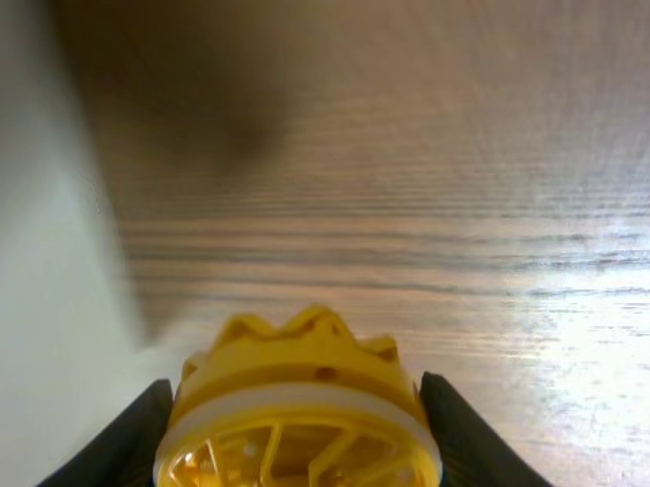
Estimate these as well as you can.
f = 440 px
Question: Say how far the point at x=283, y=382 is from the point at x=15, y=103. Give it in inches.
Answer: 6.0 in

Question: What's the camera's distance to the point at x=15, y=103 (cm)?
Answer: 15.0 cm

